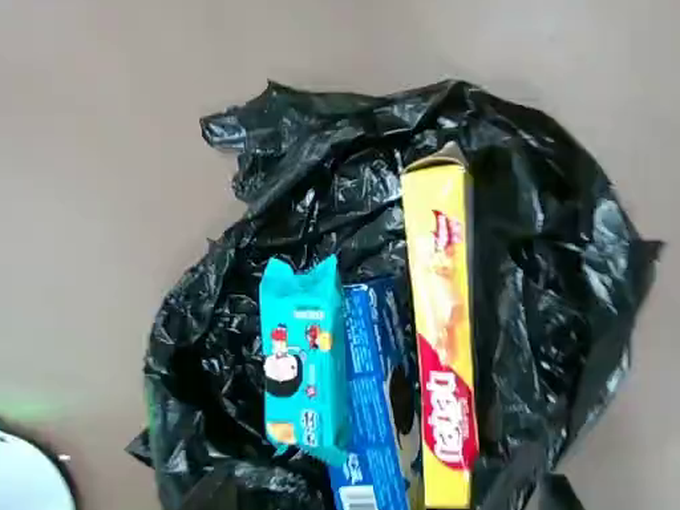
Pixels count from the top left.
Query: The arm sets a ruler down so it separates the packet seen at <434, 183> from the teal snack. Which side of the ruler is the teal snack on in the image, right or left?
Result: Left.
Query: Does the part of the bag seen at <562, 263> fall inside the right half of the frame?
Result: Yes.
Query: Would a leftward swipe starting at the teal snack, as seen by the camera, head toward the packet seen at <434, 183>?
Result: No.
